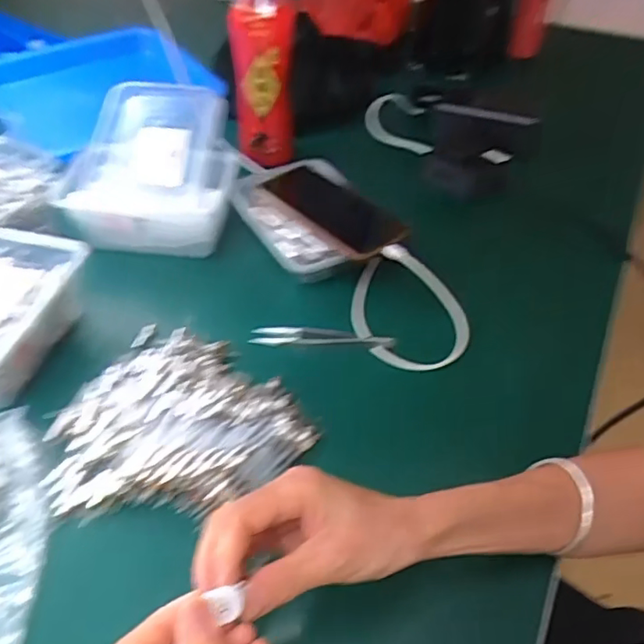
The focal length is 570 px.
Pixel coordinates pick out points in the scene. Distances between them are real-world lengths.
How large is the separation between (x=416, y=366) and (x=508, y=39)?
0.723 metres

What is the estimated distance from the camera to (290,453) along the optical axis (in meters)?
0.433

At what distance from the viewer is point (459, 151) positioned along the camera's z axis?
2.436ft

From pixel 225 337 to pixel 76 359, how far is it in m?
0.164

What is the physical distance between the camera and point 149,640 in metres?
0.246

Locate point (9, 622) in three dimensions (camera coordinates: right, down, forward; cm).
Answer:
(-19.8, 19.0, 33.4)

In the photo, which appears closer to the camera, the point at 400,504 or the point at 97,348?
the point at 400,504

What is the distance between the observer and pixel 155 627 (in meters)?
0.249

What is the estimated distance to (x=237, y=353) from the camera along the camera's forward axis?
522 mm

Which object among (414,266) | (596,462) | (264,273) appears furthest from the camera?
(264,273)

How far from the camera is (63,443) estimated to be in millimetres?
424

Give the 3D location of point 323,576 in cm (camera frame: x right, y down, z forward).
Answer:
(0.1, 13.4, 28.6)

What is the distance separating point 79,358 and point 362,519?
1.242 feet

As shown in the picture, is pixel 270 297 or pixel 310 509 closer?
pixel 310 509

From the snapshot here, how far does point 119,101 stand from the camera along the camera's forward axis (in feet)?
2.216

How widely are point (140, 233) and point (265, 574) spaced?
1.358 ft

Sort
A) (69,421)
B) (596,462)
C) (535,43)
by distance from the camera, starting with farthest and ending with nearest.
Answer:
(535,43), (69,421), (596,462)

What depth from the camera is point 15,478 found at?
1.332 feet

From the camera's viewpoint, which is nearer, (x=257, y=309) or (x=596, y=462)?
(x=596, y=462)

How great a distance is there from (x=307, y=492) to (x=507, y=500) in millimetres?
129

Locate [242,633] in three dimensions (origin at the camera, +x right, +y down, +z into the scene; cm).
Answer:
(-3.9, 15.1, 26.0)

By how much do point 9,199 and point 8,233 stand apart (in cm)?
5.9

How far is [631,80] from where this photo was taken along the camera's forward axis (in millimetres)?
1141
